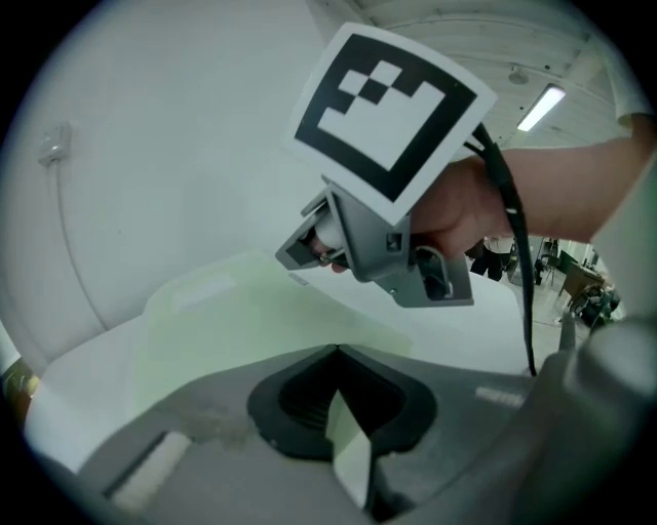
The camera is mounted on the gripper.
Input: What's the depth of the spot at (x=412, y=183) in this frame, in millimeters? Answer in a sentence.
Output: From the lens, the spot at (x=412, y=183) is about 62 mm away.
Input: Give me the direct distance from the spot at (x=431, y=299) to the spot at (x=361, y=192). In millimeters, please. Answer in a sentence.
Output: The distance separating the spot at (x=431, y=299) and the spot at (x=361, y=192) is roughly 101 mm.
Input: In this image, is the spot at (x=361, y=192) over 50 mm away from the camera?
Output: Yes
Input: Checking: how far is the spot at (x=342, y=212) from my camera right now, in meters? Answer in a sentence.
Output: The range from the camera to the spot at (x=342, y=212) is 0.087 m.
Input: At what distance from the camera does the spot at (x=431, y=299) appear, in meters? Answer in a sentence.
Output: Looking through the camera, the spot at (x=431, y=299) is about 0.113 m away.
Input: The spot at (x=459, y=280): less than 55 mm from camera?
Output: No
